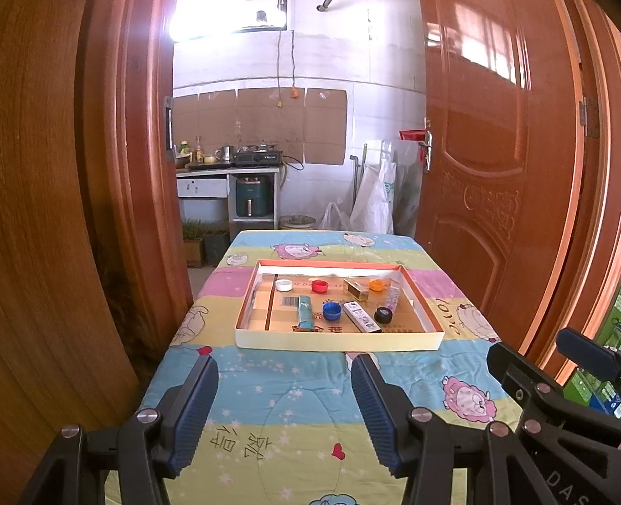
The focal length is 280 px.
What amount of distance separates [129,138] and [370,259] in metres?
0.561

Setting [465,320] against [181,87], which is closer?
[465,320]

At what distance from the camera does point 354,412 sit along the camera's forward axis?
27.1 centimetres

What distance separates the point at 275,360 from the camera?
0.342 metres

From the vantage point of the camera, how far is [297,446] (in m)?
0.228

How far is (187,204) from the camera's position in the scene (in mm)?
2102

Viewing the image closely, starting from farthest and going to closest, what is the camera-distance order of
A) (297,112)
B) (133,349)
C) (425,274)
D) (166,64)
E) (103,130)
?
1. (297,112)
2. (425,274)
3. (166,64)
4. (133,349)
5. (103,130)

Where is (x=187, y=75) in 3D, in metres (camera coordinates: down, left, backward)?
(-1.580, 1.006, -1.902)

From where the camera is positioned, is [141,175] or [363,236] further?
[363,236]

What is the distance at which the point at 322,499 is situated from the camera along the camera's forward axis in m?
0.174

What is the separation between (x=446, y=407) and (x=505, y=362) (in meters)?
0.219

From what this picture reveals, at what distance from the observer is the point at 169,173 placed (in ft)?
1.196

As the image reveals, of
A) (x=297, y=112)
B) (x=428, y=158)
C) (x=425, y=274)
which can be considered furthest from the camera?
(x=297, y=112)

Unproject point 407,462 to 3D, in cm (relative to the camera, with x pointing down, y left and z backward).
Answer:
(5.5, -2.8, -5.7)

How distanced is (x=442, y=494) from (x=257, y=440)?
247 millimetres

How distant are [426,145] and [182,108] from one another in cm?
197.8

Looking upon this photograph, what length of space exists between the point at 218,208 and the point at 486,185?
1.853 m

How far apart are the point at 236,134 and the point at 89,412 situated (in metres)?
2.300

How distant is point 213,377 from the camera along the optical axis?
102mm

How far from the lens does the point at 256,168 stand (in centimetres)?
174.5

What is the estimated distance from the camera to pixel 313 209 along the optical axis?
2333 millimetres

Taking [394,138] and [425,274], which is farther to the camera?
[394,138]

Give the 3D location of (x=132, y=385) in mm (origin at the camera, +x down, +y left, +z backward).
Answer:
(158, 216, -263)
